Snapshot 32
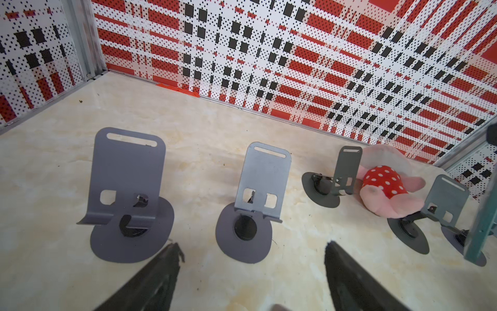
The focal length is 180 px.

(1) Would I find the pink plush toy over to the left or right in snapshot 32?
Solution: right
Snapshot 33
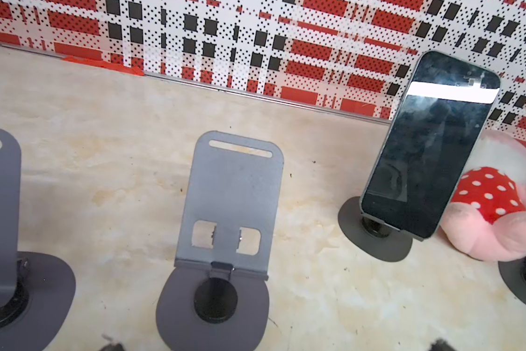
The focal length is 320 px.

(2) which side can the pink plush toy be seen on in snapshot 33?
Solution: right
